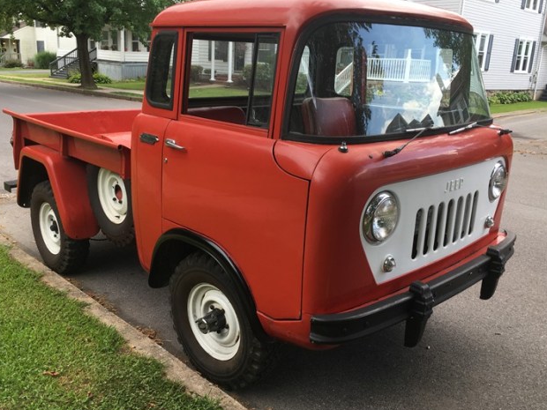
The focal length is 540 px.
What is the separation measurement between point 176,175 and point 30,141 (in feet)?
8.38

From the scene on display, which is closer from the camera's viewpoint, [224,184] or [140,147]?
[224,184]

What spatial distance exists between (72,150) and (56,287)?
1093 mm

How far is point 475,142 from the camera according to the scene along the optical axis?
3.14 meters

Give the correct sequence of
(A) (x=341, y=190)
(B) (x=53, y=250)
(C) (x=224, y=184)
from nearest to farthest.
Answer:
(A) (x=341, y=190)
(C) (x=224, y=184)
(B) (x=53, y=250)

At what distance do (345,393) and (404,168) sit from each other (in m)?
1.45

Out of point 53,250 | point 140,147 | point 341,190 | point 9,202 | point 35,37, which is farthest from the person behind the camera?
point 35,37

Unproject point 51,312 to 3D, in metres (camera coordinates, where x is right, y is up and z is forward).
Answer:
(-1.57, -0.76, 3.81)

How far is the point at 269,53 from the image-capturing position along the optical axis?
9.04 feet

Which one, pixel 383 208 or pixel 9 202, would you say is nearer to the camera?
pixel 383 208

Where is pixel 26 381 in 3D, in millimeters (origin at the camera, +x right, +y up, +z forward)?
(-1387, -992, 3022)

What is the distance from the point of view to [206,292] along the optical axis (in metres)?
3.21

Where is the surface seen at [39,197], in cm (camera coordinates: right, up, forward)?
(-207, 6, 475)

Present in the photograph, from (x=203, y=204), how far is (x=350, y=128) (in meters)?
0.93

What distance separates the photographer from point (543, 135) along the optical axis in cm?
1584

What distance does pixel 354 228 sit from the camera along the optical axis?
249cm

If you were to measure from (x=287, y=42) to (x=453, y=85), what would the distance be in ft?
4.08

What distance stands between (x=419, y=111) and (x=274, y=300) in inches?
52.9

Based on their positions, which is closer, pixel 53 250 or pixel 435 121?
pixel 435 121

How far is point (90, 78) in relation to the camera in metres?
27.0

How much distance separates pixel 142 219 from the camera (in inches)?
141

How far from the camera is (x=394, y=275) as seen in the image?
2.79 m

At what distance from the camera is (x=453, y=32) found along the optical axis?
129 inches
